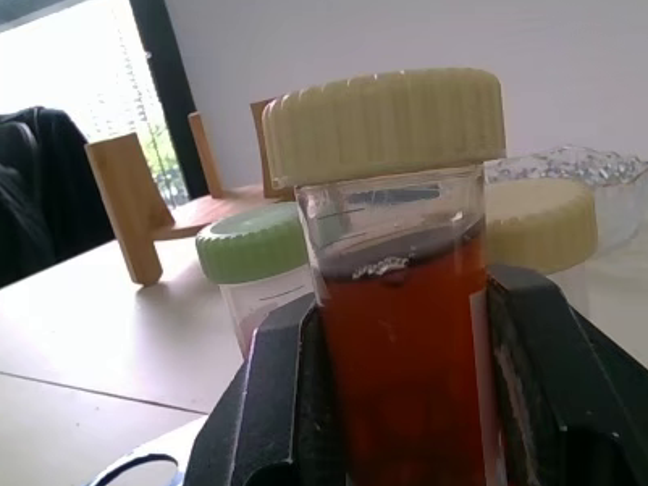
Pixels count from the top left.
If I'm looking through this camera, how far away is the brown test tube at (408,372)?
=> Roughly 83 millimeters.
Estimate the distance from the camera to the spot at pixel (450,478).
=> Roughly 87 millimeters.
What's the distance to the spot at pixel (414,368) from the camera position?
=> Roughly 83 millimeters.
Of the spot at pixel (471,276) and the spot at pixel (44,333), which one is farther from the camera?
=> The spot at pixel (44,333).
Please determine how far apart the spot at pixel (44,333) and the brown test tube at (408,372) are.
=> Roughly 484 millimeters.
